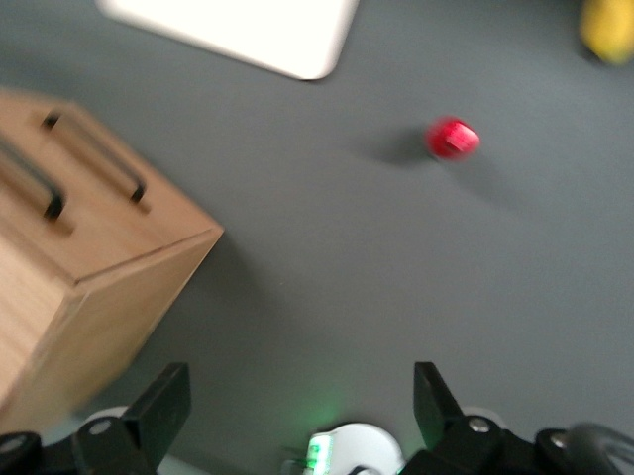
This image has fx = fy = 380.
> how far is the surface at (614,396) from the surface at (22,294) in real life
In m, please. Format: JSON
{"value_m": 0.810}
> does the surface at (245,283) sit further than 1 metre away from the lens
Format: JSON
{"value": false}
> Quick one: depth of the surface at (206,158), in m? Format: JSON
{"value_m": 0.631}
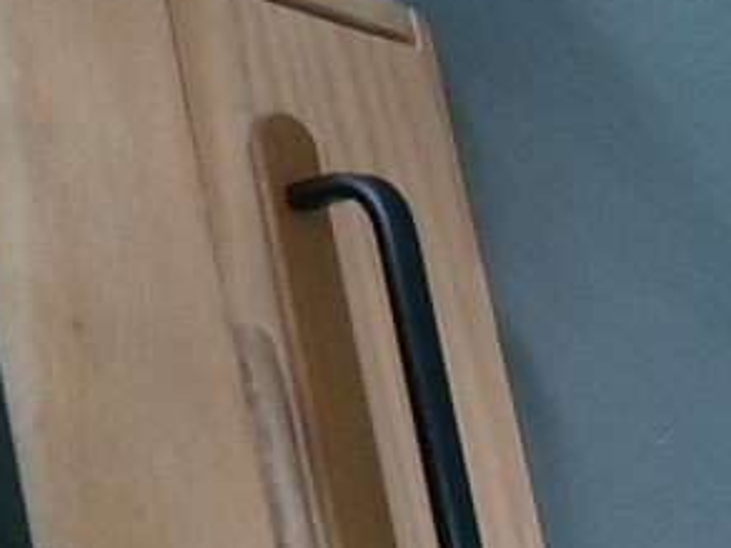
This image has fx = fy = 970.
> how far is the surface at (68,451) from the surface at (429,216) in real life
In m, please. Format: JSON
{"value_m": 0.189}
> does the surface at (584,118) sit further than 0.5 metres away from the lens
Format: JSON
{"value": false}
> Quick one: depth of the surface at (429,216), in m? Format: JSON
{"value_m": 0.352}
